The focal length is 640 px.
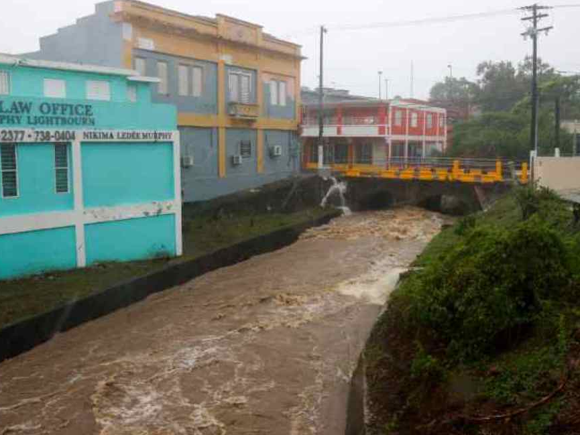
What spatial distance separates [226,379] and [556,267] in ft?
19.1

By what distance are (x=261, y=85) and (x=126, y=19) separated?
28.4 ft

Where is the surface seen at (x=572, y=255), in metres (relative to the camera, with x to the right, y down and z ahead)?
(4.08, 0.55, 9.05)

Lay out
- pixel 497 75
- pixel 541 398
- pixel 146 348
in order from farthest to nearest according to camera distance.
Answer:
pixel 497 75 > pixel 146 348 > pixel 541 398

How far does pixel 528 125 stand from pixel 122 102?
109 ft

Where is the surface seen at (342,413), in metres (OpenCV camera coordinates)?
(0.79, 2.91, 9.46)

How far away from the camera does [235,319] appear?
14.8 metres

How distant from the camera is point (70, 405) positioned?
33.5 feet

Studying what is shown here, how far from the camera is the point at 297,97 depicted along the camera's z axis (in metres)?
35.1

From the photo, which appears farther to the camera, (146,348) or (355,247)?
(355,247)

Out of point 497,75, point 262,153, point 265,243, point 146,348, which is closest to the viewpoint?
point 146,348

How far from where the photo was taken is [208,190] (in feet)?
95.5

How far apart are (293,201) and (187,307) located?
16342 millimetres

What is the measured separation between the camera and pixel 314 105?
149 feet

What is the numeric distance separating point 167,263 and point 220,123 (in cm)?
1279

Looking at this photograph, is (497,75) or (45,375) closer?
(45,375)

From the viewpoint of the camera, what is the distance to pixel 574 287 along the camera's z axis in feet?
27.0

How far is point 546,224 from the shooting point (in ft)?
32.4

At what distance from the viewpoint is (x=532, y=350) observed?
7.16 m

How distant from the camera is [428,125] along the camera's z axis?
45.6 m

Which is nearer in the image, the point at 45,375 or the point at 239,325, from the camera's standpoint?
the point at 45,375

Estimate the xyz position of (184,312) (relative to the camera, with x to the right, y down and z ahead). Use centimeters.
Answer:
(-253, 228, 1544)

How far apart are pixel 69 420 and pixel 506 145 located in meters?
35.8
